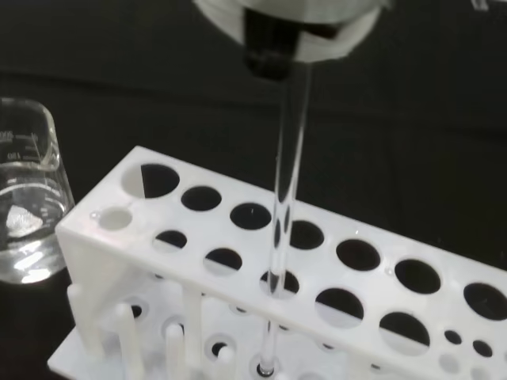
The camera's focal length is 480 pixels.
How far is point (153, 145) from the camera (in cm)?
41.7
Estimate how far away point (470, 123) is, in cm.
47.1
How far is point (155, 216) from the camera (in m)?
0.243
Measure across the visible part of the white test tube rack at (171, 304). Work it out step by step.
Actual size ≈ 20.5 cm
Edge pixels: (66, 263), (479, 263)
Size in the image = 479 - 66 = 413 px
